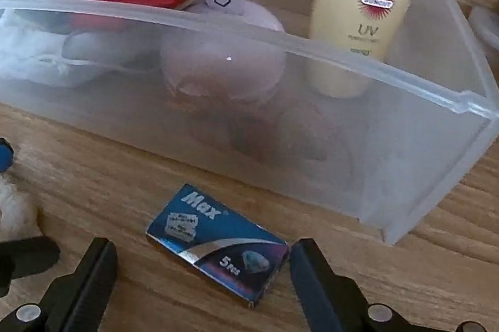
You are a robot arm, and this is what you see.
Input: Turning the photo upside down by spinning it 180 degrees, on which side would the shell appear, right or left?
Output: right
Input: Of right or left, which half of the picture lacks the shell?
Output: right
